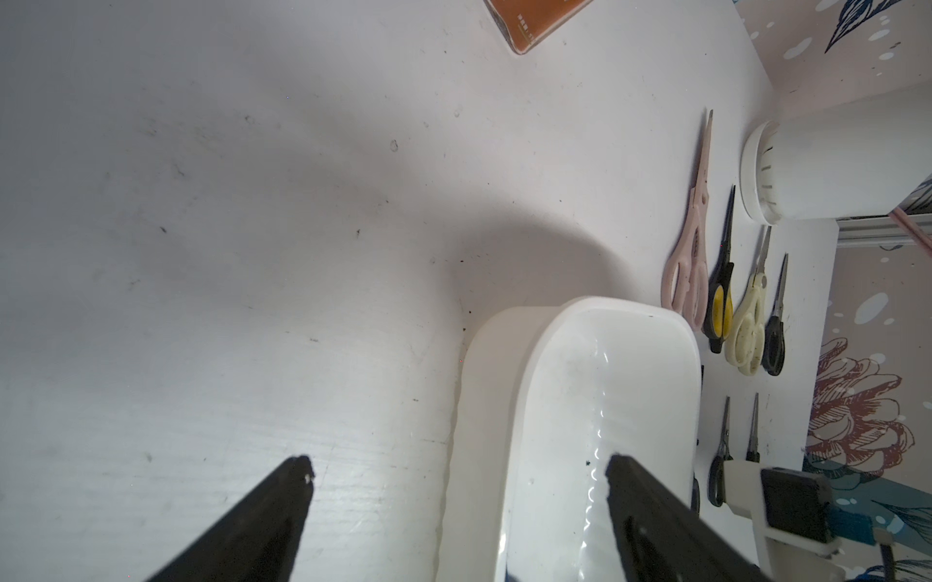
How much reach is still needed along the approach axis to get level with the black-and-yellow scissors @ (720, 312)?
23.9 centimetres.
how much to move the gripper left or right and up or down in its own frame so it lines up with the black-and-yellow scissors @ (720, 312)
Right 28.1 centimetres / down 9.6 centimetres.
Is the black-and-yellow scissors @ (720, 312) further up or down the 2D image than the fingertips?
Up.
